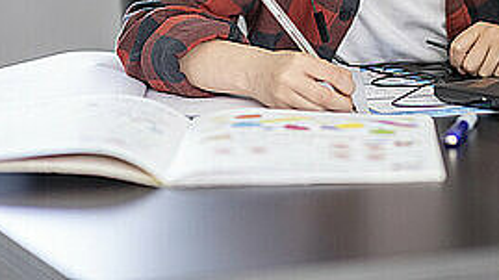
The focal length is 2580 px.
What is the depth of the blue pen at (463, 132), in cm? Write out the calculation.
Opposite edges: (473, 112), (447, 148)
True size parallel to the image plane ≈ 3.8 cm
Size in the image = √((473 − 447)² + (148 − 112)²) = 44 px
Distance = focal length × true size ÷ size in the image = 2580 × 3.8 ÷ 44 = 222.8 cm
